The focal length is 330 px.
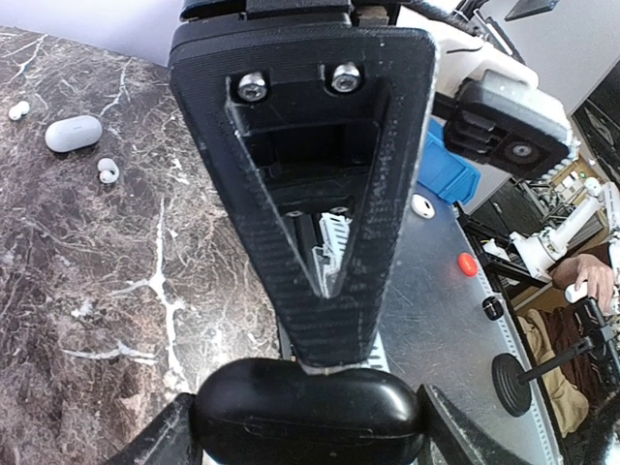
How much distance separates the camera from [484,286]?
23.14 inches

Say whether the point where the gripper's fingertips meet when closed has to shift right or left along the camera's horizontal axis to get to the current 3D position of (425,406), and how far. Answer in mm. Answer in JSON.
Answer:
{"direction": "right", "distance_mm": 32}

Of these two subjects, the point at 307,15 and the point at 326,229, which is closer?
the point at 307,15

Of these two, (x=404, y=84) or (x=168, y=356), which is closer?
(x=404, y=84)

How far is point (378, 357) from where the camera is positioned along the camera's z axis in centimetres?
33.3

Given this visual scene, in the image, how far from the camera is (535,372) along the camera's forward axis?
39.3cm

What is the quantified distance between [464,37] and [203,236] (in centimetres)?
28.2

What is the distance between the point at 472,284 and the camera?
1.827ft

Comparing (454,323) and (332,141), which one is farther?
(454,323)

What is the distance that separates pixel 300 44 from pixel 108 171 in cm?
29.5

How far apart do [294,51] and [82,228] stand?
0.267 m

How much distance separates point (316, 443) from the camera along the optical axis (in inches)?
2.90

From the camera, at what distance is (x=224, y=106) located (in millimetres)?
66

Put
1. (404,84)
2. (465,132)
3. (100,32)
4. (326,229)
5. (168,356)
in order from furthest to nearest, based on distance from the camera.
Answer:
(100,32) → (326,229) → (168,356) → (465,132) → (404,84)

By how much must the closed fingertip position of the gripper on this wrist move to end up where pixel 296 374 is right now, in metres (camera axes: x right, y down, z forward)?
(-0.004, -0.017, -0.010)

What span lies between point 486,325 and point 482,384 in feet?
0.434

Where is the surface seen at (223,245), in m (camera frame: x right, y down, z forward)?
(-0.079, 0.011, 0.326)

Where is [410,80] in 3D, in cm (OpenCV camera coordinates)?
(2.4, -3.3, 6.5)

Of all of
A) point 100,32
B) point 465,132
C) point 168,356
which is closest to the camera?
point 465,132

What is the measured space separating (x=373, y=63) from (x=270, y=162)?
0.075m

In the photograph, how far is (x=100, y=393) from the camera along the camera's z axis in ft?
0.594

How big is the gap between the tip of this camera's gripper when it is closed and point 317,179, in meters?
0.090

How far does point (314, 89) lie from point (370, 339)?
5.6 centimetres

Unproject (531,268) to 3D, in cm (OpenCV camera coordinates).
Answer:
(64.3, 9.7, 77.7)

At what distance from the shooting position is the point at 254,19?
0.216 ft

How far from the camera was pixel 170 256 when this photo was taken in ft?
0.933

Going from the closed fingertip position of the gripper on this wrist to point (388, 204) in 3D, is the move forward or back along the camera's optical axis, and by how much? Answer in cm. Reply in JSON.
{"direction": "back", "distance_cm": 2.5}
